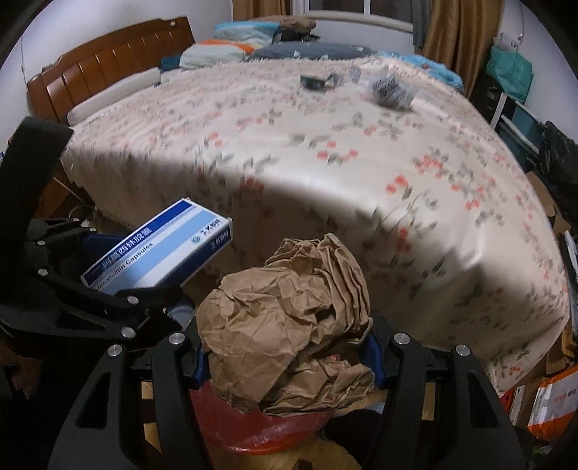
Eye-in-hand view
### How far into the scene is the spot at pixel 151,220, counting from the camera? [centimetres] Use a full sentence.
Seen from the camera, the spot at pixel 151,220 lies at a depth of 17.7 centimeters.

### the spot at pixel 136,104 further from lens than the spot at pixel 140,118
Yep

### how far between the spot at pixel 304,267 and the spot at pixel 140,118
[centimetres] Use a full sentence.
The straight-line distance between the spot at pixel 304,267 and the spot at pixel 140,118 is 57.2 centimeters.

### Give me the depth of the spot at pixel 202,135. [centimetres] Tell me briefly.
The spot at pixel 202,135 sits 26.6 centimeters from the camera.

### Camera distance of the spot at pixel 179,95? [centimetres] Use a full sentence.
The spot at pixel 179,95 has a depth from the camera of 48.4 centimeters.

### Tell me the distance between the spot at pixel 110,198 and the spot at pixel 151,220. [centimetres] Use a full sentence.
The spot at pixel 151,220 lies at a distance from the spot at pixel 110,198 of about 50.0 centimeters.

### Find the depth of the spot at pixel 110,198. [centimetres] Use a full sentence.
Relative to the camera, the spot at pixel 110,198 sits at a depth of 48.4 centimeters.

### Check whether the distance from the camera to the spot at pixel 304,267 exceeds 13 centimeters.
Nope

